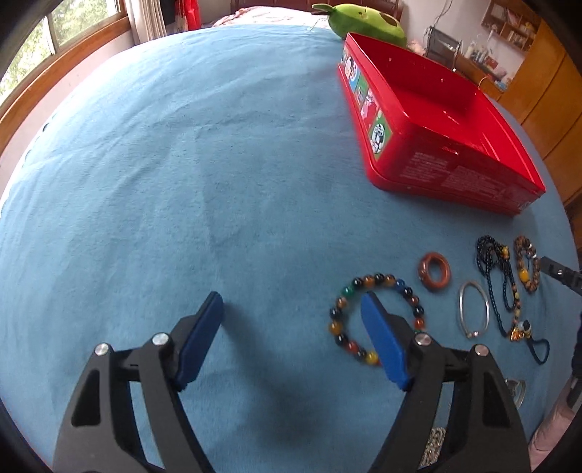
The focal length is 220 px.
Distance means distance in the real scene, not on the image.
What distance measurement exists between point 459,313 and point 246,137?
0.235m

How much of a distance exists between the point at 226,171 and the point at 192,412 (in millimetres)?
174

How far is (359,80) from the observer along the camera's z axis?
0.175m

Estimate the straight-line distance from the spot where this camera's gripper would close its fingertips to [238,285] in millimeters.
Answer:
33

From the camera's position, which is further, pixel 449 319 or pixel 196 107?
pixel 196 107

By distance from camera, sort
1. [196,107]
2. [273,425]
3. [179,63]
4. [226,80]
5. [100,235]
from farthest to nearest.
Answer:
[179,63] → [226,80] → [196,107] → [100,235] → [273,425]

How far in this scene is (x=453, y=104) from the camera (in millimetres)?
264

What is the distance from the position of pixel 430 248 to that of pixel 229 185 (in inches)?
6.52

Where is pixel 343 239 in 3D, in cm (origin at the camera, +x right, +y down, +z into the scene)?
(3.5, -0.1, 15.1)

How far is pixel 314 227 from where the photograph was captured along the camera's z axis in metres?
0.152

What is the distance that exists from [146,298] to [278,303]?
0.089 meters

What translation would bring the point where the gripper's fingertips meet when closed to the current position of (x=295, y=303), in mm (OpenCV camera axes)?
(2, 3, 1)

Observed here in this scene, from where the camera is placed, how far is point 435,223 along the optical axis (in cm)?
16.6

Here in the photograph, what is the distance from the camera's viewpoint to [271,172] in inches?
6.57

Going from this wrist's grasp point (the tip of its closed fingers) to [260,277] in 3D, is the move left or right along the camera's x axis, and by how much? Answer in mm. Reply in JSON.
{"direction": "left", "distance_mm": 19}

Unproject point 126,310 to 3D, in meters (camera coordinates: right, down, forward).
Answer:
(-0.113, 0.048, 0.116)

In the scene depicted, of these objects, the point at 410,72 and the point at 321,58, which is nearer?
the point at 410,72

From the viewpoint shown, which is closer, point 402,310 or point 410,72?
point 402,310

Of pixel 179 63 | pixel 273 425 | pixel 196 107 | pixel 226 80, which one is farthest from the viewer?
pixel 179 63

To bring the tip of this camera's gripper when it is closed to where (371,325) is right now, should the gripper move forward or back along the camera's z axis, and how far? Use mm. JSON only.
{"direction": "back", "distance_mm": 31}

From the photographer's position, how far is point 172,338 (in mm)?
69

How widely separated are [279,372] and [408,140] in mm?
166

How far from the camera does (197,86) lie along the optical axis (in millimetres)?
216

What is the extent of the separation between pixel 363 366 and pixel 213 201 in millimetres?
151

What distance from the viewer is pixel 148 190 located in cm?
15.2

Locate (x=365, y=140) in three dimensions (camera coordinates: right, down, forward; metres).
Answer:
(0.065, -0.088, 0.177)

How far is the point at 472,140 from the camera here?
0.792 feet
